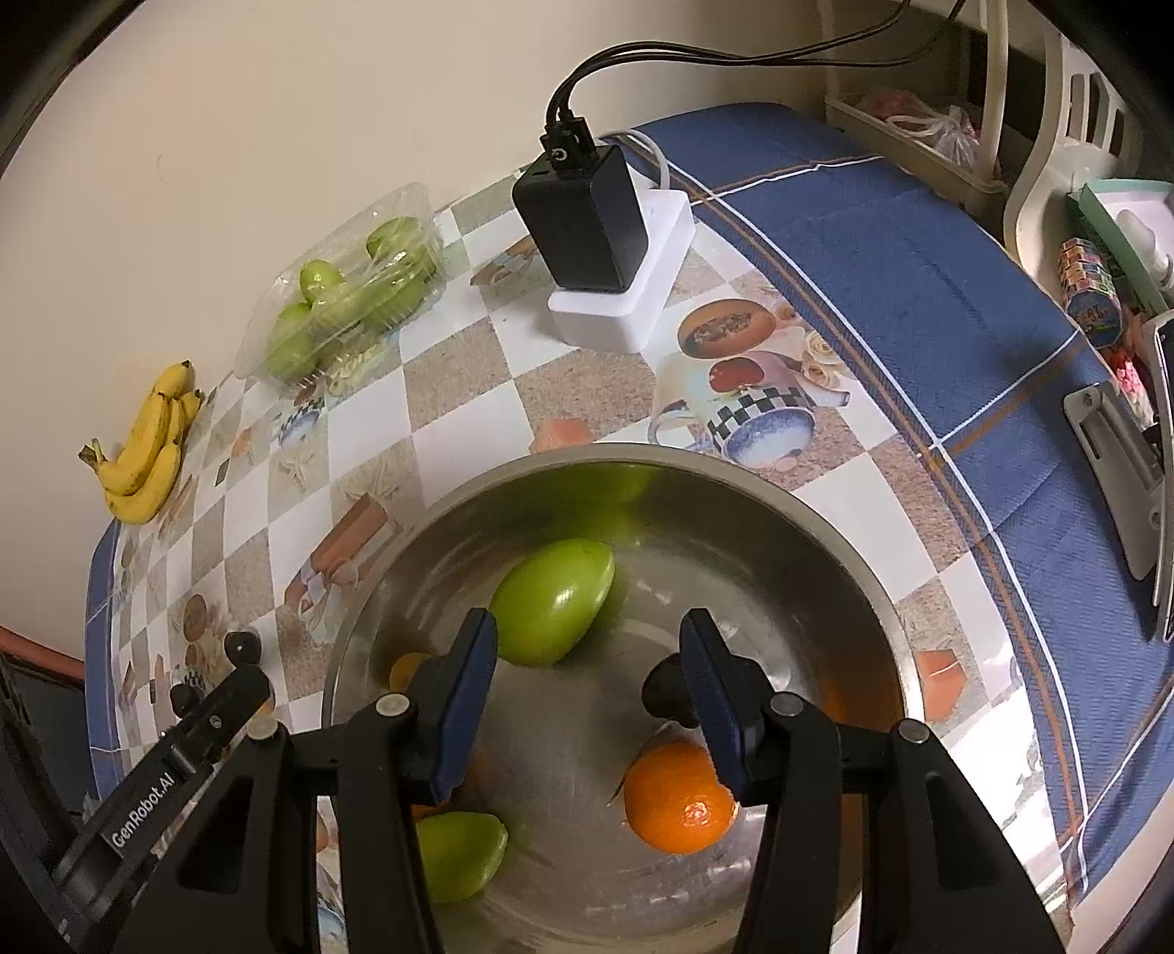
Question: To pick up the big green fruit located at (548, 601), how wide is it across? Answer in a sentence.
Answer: It measures about 3.5cm.

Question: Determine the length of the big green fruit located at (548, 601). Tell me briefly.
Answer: Roughly 5.3cm.

